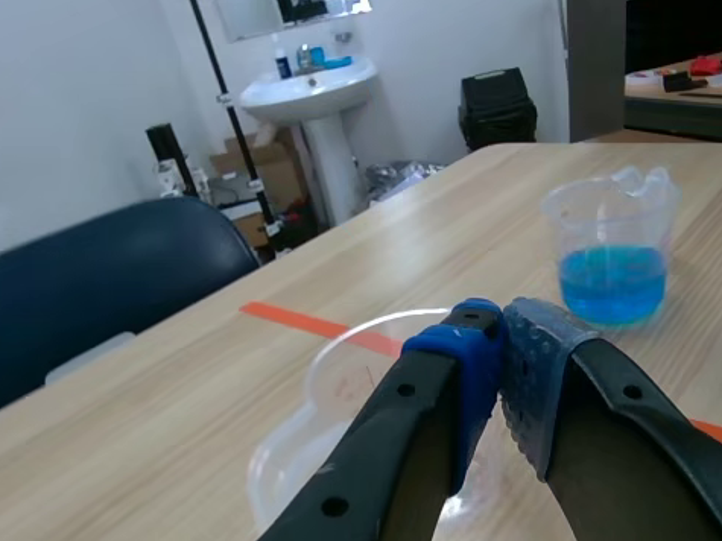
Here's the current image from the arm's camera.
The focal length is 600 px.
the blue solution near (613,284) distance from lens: 40.7 centimeters
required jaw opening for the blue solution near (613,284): 7.2 centimeters
